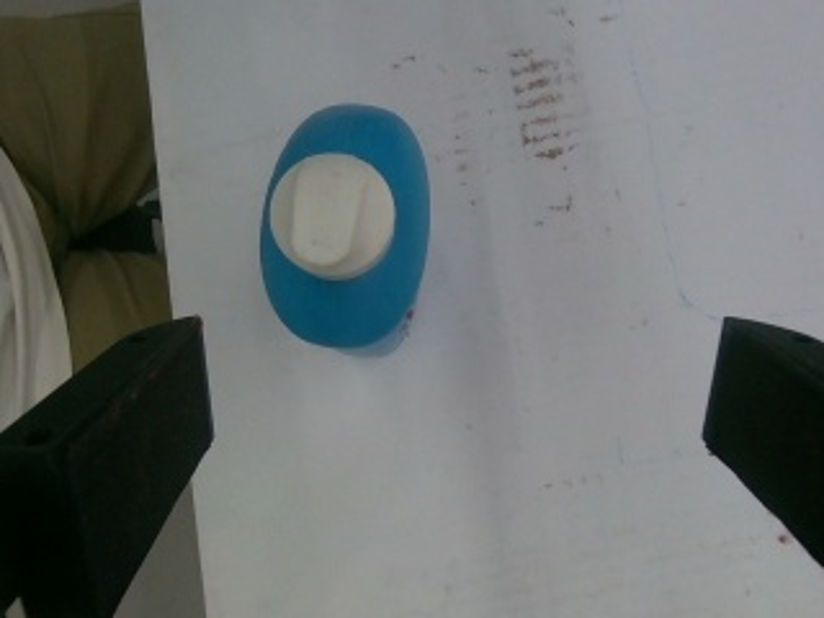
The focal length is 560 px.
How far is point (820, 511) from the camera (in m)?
0.07
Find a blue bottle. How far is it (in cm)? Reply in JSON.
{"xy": [346, 225], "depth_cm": 13.7}
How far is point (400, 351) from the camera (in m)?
0.33
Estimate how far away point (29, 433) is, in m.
0.06
